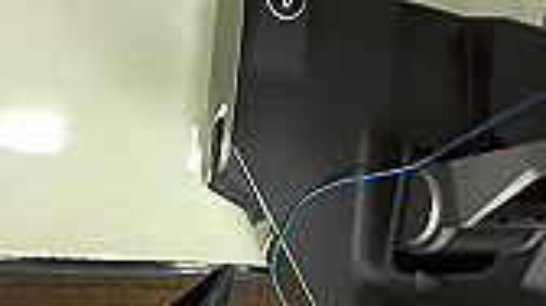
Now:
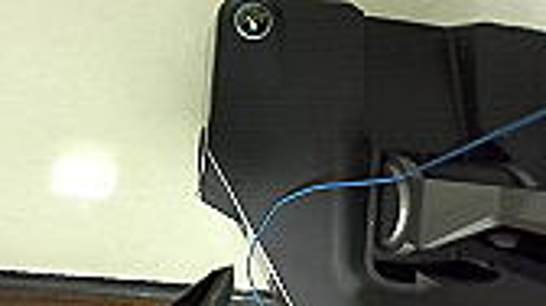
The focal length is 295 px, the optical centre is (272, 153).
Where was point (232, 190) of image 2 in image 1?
[257, 185]
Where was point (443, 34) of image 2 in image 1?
[462, 25]
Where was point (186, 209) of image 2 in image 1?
[178, 188]
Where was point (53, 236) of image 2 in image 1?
[27, 215]
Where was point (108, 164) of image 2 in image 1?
[89, 137]
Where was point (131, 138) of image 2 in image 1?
[115, 109]
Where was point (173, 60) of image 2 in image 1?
[164, 21]
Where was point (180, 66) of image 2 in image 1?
[171, 29]
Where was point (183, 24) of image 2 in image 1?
out of view
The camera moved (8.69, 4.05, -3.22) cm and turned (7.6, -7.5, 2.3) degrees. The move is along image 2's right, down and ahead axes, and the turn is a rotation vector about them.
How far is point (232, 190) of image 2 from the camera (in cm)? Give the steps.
Same point in image 1: (257, 185)
Lens distortion: small
With the camera's turn undone = (257, 185) rotated by (-7.6, 7.5, -2.3) degrees = (298, 225)
Shift in x = 298 − 232 = 66 px
Pixels from centre = 298 − 272 = 26 px
Depth = (focal length × move right − pixels from centre × move ahead) ÷ shift = (295 × 8.69 − 26 × (-3.22)) ÷ 66 = (2563.55 − (-83.72)) ÷ 66 = 2647.27 ÷ 66 = 40.1 cm
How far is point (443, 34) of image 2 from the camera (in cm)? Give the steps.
Same point in image 1: (462, 25)
Lens distortion: small
With the camera's turn undone = (462, 25) rotated by (-7.6, 7.5, -2.3) degrees = (505, 51)
Shift in x = 505 − 443 = 62 px
Pixels from centre = 505 − 272 = 233 px
Depth = (focal length × move right − pixels from centre × move ahead) ÷ shift = (295 × 8.69 − 233 × (-3.22)) ÷ 62 = (2563.55 − (-750.26)) ÷ 62 = 3313.81 ÷ 62 = 53.4 cm
